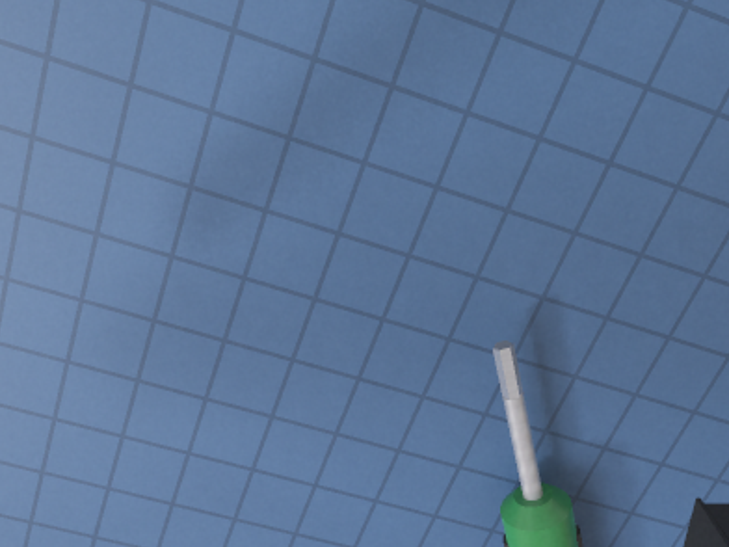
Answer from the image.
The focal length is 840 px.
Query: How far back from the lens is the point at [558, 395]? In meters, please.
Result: The depth is 0.154 m.
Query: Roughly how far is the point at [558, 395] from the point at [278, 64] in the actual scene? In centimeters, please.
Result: That's roughly 7.7 cm.
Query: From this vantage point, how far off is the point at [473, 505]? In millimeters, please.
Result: 163 mm, roughly.
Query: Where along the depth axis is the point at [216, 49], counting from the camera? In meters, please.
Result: Its depth is about 0.126 m.
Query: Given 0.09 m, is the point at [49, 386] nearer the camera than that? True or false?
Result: False
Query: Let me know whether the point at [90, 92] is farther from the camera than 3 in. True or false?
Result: True
